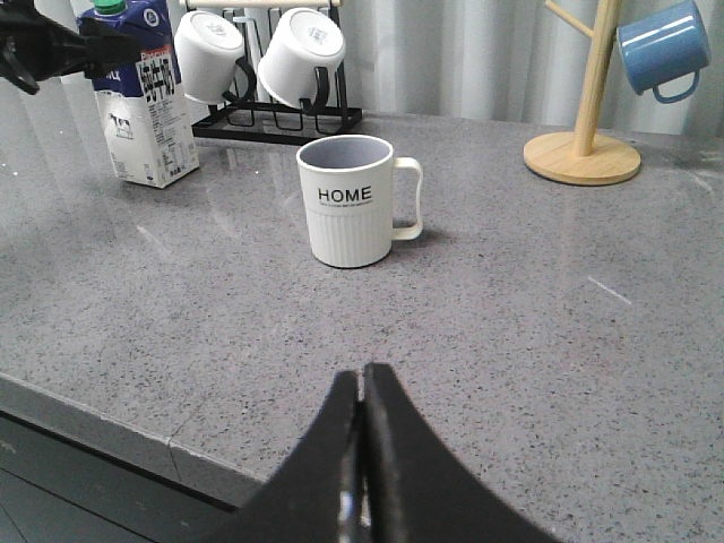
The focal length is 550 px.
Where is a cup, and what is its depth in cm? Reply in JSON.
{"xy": [335, 157], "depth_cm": 47.9}
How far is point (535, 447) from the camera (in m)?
0.308
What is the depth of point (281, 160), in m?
0.708
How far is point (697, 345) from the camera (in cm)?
36.5
